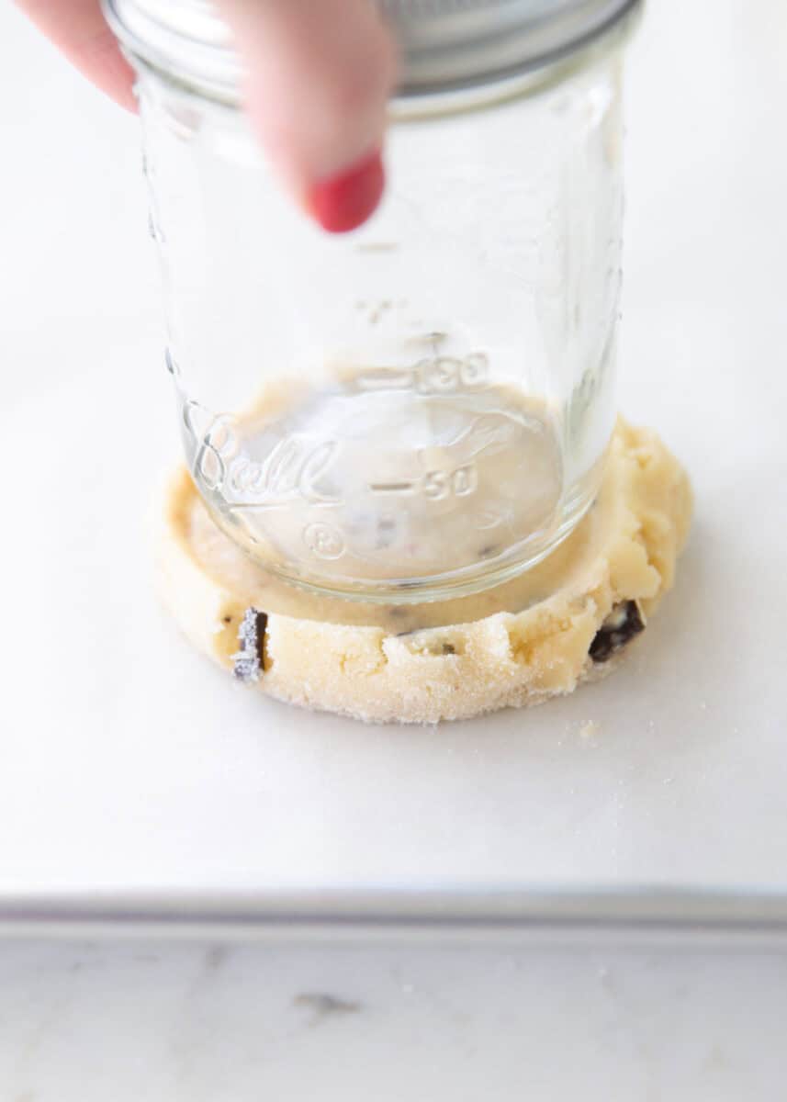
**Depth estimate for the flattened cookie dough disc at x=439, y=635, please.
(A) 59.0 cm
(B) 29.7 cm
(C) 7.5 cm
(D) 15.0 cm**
B

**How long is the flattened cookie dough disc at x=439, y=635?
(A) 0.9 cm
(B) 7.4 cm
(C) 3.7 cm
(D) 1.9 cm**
B

